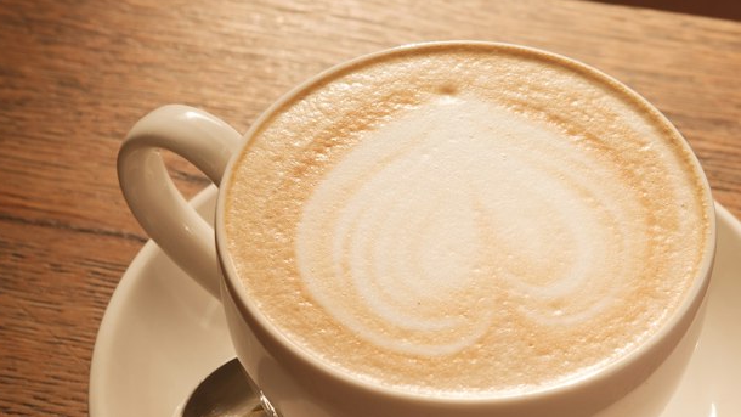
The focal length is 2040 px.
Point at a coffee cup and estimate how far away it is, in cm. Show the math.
Position in the image: (447, 266)
Endpoints: (124, 184), (697, 326)
Apparent size = √((697 - 124)² + (326 - 184)²) = 590 px
Real size ≈ 11.8 cm
Depth = focal length × real size / apparent size = 2040 × 11.8 / 590 = 40.8 cm
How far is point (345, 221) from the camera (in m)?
0.413
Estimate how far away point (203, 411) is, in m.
0.434
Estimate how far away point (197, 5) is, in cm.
55.9
